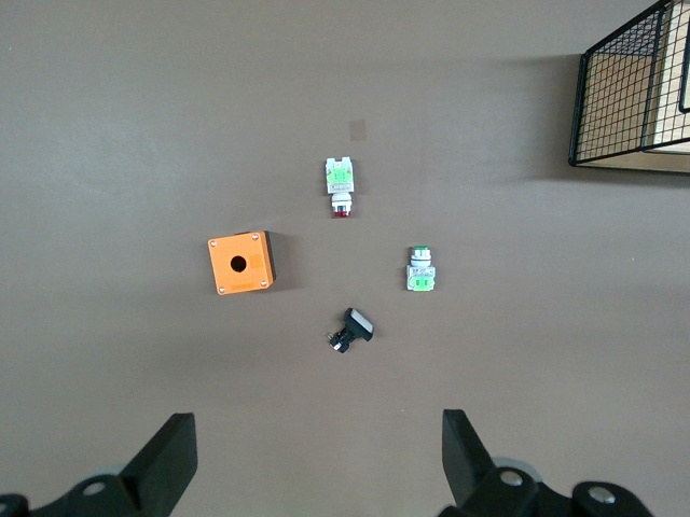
<question>What is the distance between the camera and the buttons near [353, 325]? Give it in cm. Answer "none" if you can't see it.</question>
<answer>60.2</answer>
<question>Checking: how far is point [288, 39] from point [540, 192]? Give it in cm.</question>
<answer>42.4</answer>
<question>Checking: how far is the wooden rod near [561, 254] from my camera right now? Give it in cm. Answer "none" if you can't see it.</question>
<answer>none</answer>
